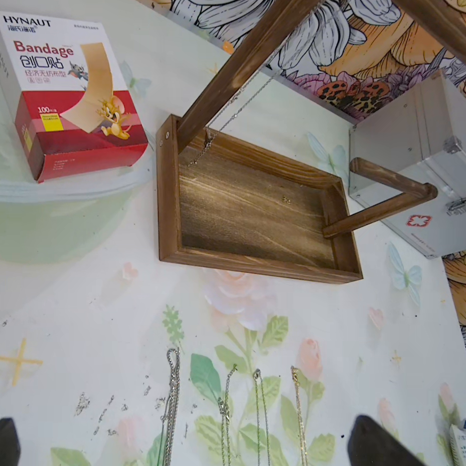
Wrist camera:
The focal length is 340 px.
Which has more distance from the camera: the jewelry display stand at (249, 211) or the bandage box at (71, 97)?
The jewelry display stand.
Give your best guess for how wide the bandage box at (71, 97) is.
About 10.9 cm across.
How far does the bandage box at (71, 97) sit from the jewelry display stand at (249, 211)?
I get 24.5 cm.
